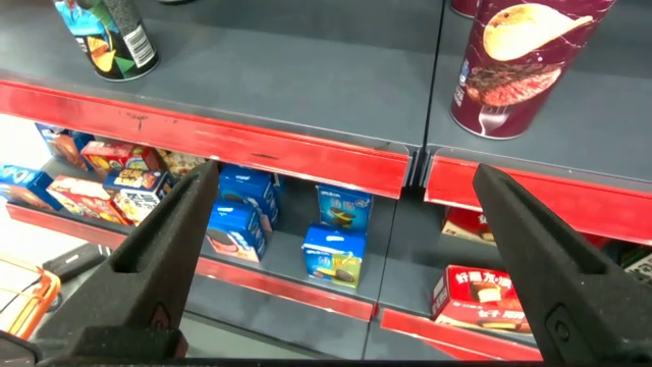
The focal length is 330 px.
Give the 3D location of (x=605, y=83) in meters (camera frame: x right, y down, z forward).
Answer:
(0.257, -0.092, 0.307)

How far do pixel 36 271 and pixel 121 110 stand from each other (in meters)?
1.410

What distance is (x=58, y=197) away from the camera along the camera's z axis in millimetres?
658

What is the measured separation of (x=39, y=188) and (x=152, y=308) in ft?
2.725

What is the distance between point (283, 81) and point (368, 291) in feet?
1.264

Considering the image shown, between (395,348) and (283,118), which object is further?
(395,348)

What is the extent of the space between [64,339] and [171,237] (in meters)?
0.029

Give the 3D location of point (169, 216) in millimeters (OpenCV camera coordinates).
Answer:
(-44, 9, 94)

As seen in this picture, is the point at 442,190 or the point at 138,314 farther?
the point at 442,190

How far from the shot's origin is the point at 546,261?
0.275 feet

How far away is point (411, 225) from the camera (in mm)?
644

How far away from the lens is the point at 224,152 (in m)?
0.310

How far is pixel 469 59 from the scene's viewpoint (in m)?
0.247

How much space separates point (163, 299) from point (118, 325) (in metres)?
0.016

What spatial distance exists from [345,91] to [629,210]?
242 mm

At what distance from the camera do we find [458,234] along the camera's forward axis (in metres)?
0.626

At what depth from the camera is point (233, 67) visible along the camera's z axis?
364 millimetres

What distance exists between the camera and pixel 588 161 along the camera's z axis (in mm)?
251

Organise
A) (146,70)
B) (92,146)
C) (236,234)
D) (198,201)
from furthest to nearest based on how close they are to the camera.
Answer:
(92,146), (236,234), (146,70), (198,201)

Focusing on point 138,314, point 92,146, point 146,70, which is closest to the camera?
point 138,314

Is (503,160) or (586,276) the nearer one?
(586,276)

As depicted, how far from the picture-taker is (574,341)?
0.075 m

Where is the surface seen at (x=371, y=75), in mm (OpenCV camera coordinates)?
(46, -108, 336)
